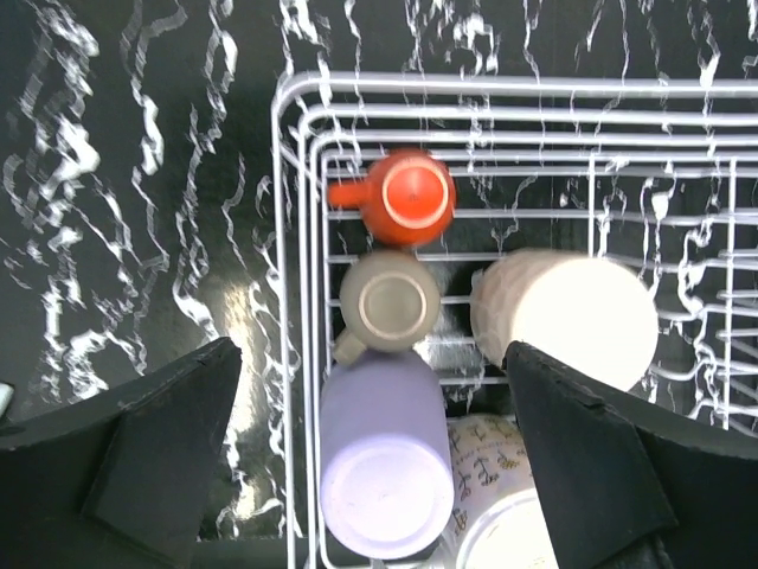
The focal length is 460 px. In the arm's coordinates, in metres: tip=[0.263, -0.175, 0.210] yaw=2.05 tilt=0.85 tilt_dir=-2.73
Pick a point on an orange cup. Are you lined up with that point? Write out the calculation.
Orange cup: at (404, 198)
Where the gripper would land, going straight down: (360, 317)
Gap right in the picture ≈ 0.024 m
Gap up in the picture ≈ 0.070 m
Picture right, in the arm's axes = (cos(yaw), sin(yaw)) = (cos(2.05), sin(2.05)) = (-0.461, 0.887)
Picture up, in the arm's axes = (-sin(yaw), cos(yaw)) = (-0.887, -0.461)
Move = gap right * picture right + gap up * picture up = 0.024 * (-0.461, 0.887) + 0.070 * (-0.887, -0.461) = (-0.073, -0.011) m
Target = tip + move = (0.263, -0.175) + (-0.073, -0.011) = (0.190, -0.186) m
Length of the move = sqrt((-0.073)^2 + (-0.011)^2) = 0.074 m
Lined up (within 0.02 m)? 0.074 >= 0.02, so no
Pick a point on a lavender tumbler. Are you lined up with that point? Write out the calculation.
Lavender tumbler: at (385, 492)
Where the gripper would land, going straight down: (360, 317)
Gap right in the picture ≈ 0.009 m
Gap up in the picture ≈ -0.071 m
Picture right, in the arm's axes = (cos(yaw), sin(yaw)) = (cos(2.05), sin(2.05)) = (-0.461, 0.887)
Picture up, in the arm's axes = (-sin(yaw), cos(yaw)) = (-0.887, -0.461)
Move = gap right * picture right + gap up * picture up = 0.009 * (-0.461, 0.887) + (-0.071) * (-0.887, -0.461) = (0.059, 0.041) m
Target = tip + move = (0.263, -0.175) + (0.059, 0.041) = (0.322, -0.134) m
Length of the move = sqrt(0.059^2 + 0.041^2) = 0.072 m
Lined up (within 0.02 m)? 0.072 >= 0.02, so no
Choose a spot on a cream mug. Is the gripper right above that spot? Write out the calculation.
Cream mug: at (583, 308)
Where the gripper would land, going straight down: (360, 317)
Gap right in the picture ≈ 0.117 m
Gap up in the picture ≈ 0.008 m
Picture right, in the arm's axes = (cos(yaw), sin(yaw)) = (cos(2.05), sin(2.05)) = (-0.461, 0.887)
Picture up, in the arm's axes = (-sin(yaw), cos(yaw)) = (-0.887, -0.461)
Move = gap right * picture right + gap up * picture up = 0.117 * (-0.461, 0.887) + 0.008 * (-0.887, -0.461) = (-0.061, 0.100) m
Target = tip + move = (0.263, -0.175) + (-0.061, 0.100) = (0.202, -0.075) m
Length of the move = sqrt((-0.061)^2 + 0.100^2) = 0.117 m
Lined up (within 0.02 m)? 0.117 >= 0.02, so no
